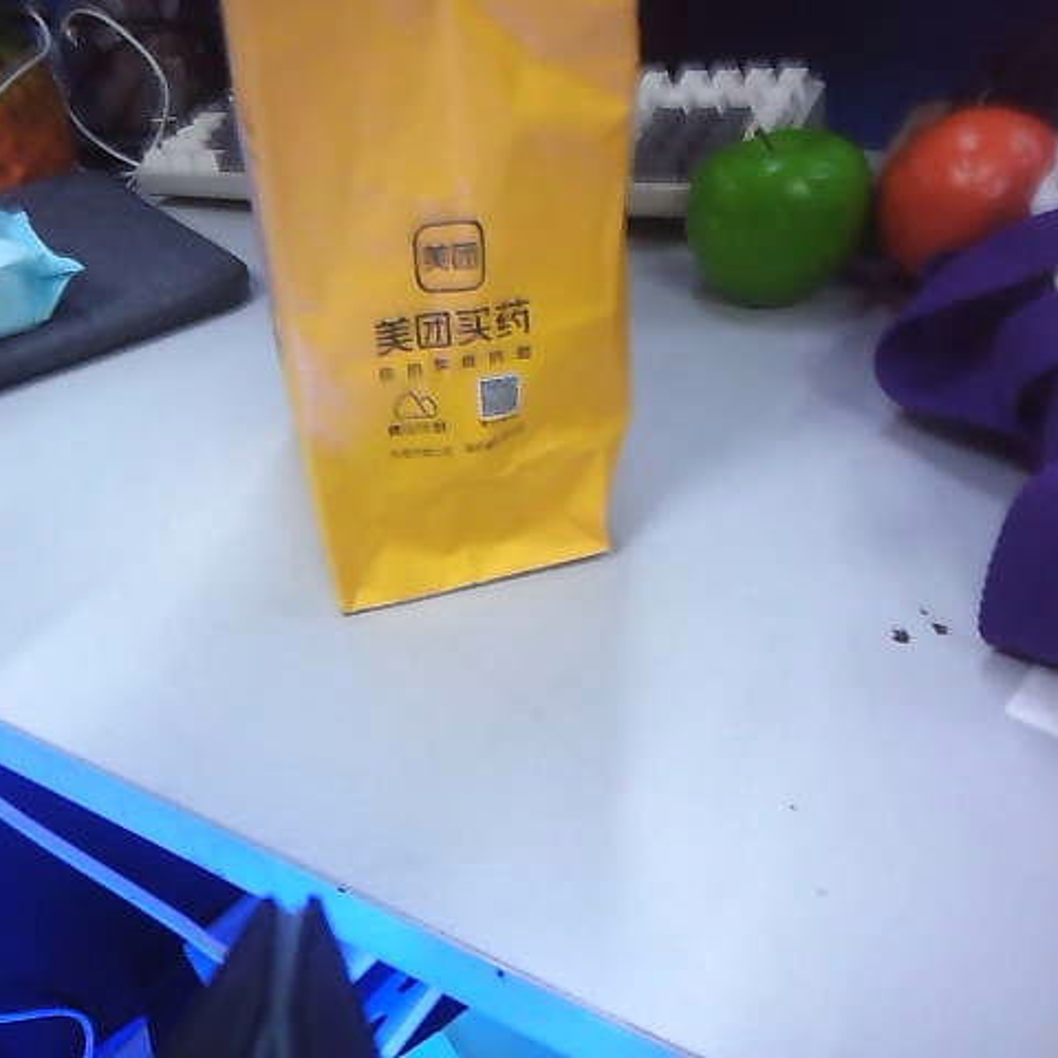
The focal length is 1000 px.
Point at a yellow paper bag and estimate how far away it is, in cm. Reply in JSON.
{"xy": [437, 144], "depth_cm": 25.6}
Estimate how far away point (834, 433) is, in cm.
38.8
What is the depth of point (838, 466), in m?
0.37
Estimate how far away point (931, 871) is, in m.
0.23
